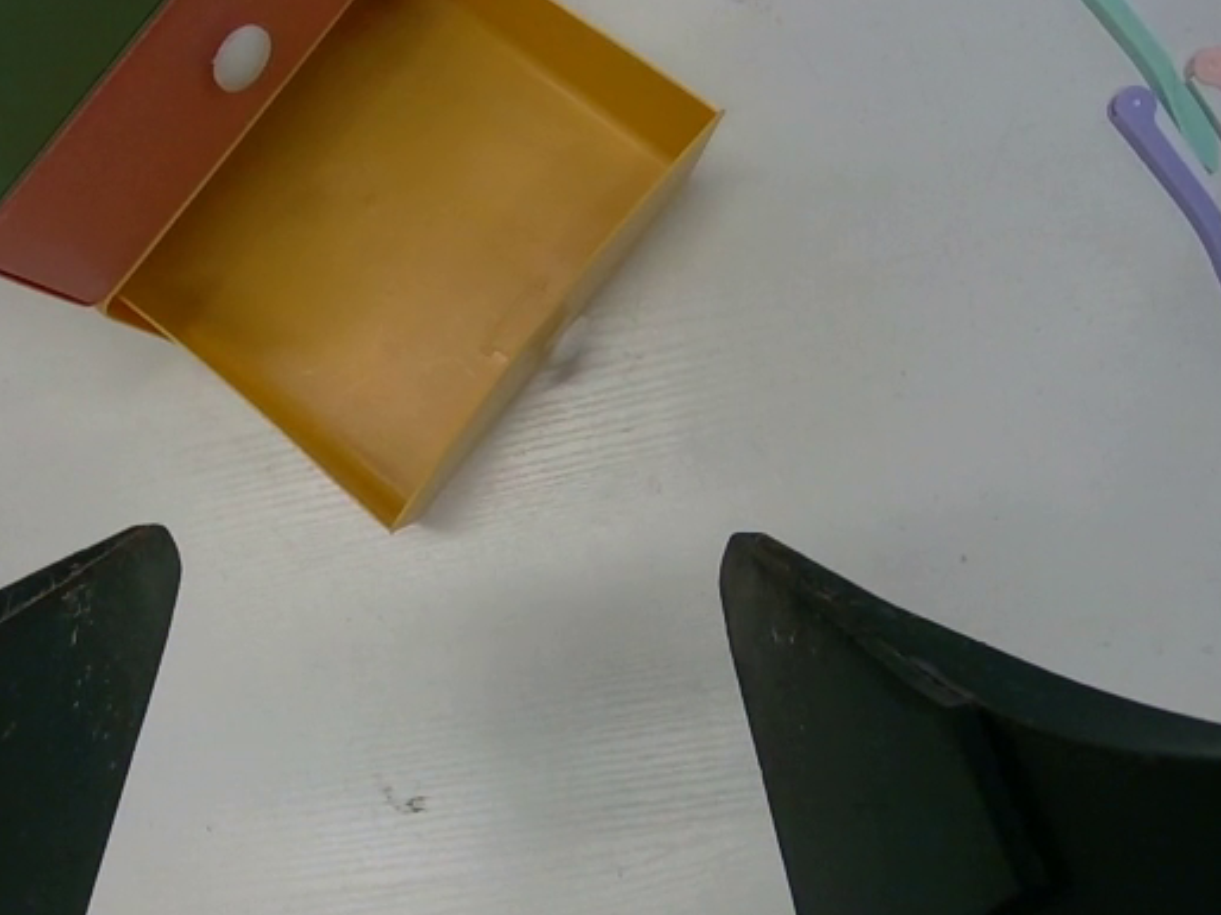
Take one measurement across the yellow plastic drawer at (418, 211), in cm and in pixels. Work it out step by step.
Actual size ~ 19.0 cm
Endpoints: (263, 410), (571, 17)
Apparent size = sqrt((571 - 263)**2 + (410 - 17)**2) = 499 px
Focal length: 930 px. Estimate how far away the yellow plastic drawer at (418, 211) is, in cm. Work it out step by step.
Depth = focal length * actual size / apparent size = 930 * 19.0 / 499 = 35.4 cm
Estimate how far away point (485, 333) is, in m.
0.37
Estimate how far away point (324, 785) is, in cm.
36.8
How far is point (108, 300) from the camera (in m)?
0.31
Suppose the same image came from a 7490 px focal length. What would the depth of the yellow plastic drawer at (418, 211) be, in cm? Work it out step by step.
Depth = focal length * actual size / apparent size = 7490 * 19.0 / 499 = 285.2 cm
